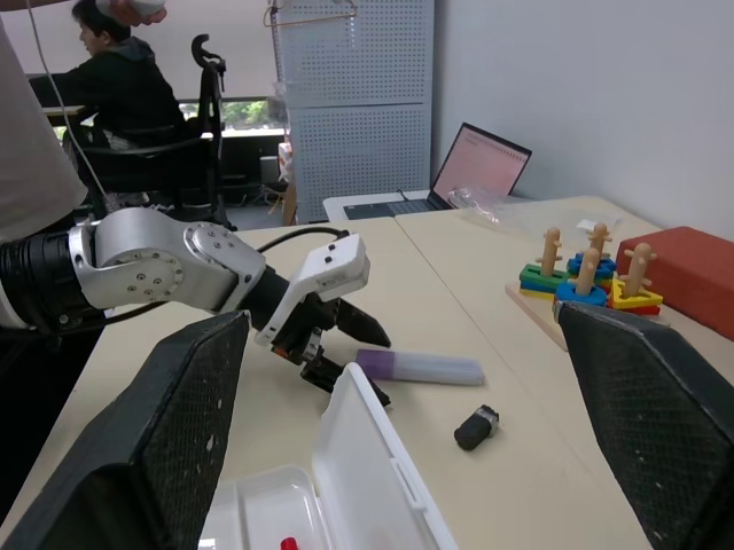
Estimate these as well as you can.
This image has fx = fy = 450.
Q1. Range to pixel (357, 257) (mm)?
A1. 351

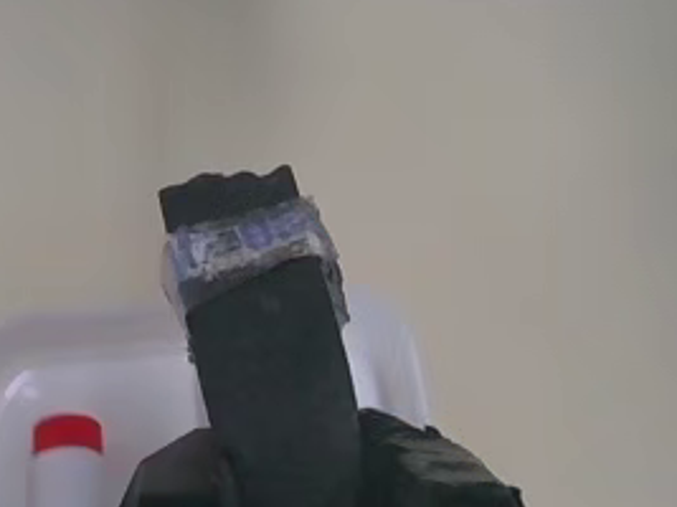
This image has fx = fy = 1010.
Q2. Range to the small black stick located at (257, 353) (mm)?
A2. 88

